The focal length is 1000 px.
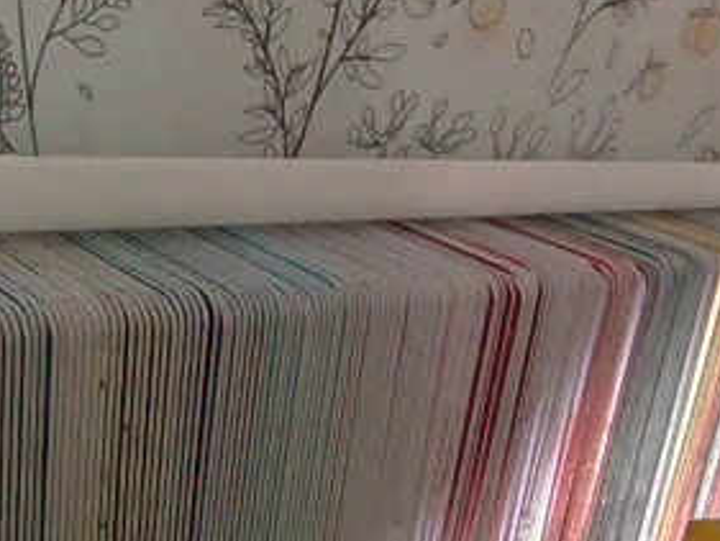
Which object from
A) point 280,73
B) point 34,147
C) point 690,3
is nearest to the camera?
point 34,147

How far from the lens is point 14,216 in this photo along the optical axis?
0.330ft

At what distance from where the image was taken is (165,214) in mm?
111

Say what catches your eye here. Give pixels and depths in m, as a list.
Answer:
- white ribbed tray [103, 193]: 0.106 m
- credit cards [362, 449]: 0.122 m

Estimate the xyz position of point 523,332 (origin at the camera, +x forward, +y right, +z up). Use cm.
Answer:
(13.2, 2.1, -0.8)

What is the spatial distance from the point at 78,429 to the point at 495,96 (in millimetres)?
121

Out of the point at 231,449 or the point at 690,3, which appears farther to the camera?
the point at 690,3

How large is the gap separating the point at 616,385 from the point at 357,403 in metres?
0.049

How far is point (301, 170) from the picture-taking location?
0.398ft

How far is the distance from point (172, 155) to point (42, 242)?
5.2 cm

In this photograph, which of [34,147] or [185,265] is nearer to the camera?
[185,265]

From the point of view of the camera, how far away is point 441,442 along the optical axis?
131 mm

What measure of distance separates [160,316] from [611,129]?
14.5cm

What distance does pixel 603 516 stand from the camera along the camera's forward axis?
162 millimetres

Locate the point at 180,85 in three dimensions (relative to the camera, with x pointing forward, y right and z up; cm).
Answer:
(15.2, -2.8, 2.9)

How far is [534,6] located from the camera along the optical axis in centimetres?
19.1

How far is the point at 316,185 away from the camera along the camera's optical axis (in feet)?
0.404

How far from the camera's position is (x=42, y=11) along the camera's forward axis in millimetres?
135
